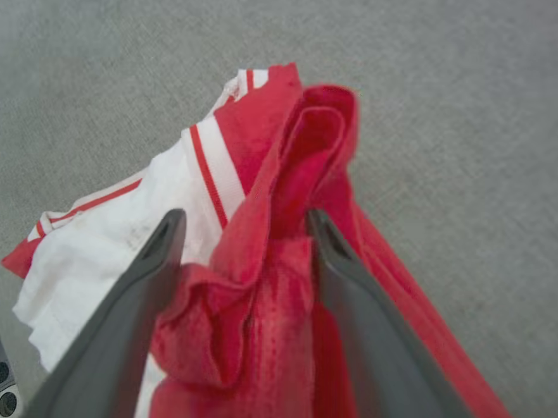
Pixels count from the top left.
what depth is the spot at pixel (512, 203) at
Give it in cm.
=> 14.4 cm
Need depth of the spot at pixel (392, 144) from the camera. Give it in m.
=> 0.154 m
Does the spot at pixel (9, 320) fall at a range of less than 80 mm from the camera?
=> no
